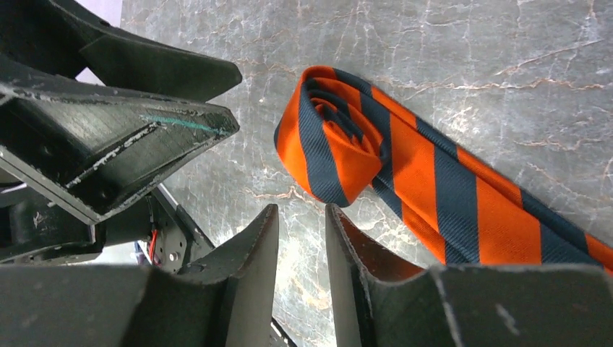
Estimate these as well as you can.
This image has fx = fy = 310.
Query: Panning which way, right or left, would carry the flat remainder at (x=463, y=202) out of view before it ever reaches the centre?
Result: Left.
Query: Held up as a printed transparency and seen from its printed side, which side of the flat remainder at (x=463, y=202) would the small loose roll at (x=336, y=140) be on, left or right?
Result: Left.
